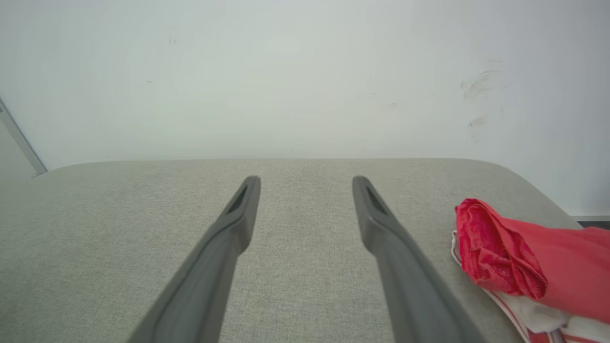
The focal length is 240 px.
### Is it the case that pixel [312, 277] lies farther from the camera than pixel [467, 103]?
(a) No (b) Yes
a

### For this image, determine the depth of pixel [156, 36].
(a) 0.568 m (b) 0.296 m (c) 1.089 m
a

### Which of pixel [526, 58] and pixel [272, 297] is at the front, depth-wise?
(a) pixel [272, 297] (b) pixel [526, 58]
a

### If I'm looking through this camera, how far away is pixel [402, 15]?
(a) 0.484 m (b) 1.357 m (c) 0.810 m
a

